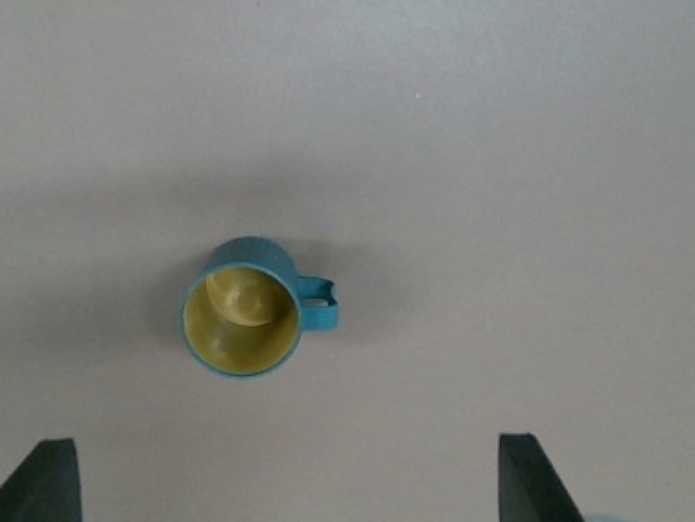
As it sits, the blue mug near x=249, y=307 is 0.09 m tall.
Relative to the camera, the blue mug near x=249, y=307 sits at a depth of 0.57 m.
